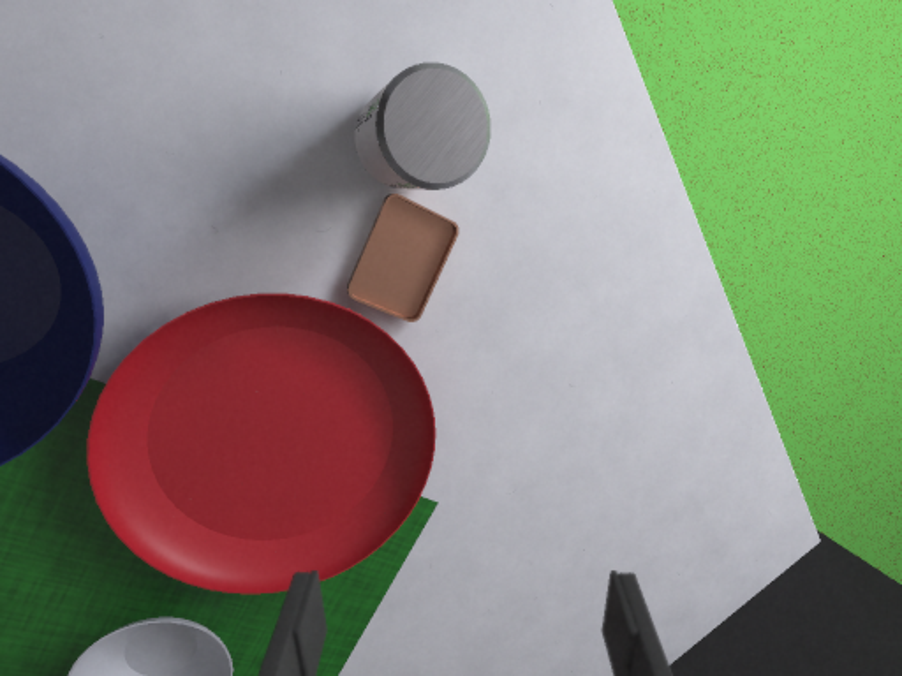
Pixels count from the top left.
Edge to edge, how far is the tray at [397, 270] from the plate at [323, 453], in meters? 0.014
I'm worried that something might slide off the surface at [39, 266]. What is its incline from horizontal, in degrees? 0
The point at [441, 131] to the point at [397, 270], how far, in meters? 0.149
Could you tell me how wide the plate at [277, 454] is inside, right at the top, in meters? 0.264
